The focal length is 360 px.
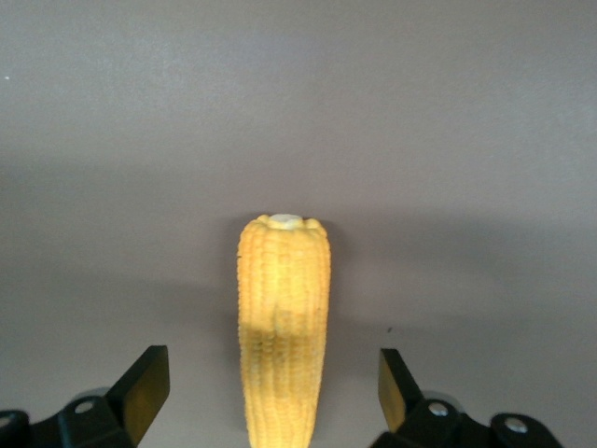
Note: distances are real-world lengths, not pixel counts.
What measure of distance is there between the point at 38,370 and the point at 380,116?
285 millimetres

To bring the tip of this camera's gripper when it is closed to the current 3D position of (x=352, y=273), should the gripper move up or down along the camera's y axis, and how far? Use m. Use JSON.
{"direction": "up", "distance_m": 0.029}

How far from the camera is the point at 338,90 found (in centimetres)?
20.4

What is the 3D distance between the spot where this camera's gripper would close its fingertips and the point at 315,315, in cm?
3.4

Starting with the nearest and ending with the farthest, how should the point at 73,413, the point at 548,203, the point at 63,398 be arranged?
1. the point at 73,413
2. the point at 548,203
3. the point at 63,398

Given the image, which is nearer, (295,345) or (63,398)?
(295,345)

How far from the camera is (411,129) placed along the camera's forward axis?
20.7 centimetres

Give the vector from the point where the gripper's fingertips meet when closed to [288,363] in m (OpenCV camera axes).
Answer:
(0.004, 0.013, 0.027)

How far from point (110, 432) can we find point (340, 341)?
164 millimetres

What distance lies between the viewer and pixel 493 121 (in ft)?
0.67

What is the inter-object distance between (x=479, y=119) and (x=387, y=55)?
64 mm

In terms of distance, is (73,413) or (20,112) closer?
(73,413)

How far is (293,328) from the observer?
0.19m

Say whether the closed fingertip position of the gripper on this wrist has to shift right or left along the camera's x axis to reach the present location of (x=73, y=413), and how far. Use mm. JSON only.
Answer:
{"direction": "left", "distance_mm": 54}

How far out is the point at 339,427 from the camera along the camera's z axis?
0.25 m

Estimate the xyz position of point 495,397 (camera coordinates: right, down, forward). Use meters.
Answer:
(0.131, 0.116, 0.241)

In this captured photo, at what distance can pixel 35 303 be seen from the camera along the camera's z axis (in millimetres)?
240

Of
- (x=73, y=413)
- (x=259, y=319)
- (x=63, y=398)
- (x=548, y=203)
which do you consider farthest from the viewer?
(x=63, y=398)

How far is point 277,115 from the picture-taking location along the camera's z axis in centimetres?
20.8

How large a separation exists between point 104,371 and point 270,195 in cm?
17.0

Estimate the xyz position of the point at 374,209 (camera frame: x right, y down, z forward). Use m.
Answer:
(0.044, -0.010, 0.218)

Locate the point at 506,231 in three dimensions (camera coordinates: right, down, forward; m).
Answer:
(0.124, 0.004, 0.217)

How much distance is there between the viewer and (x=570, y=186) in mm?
210

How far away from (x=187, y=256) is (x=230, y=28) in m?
0.14

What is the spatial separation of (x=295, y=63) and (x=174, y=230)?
4.84 inches

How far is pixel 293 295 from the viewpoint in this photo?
7.17 inches
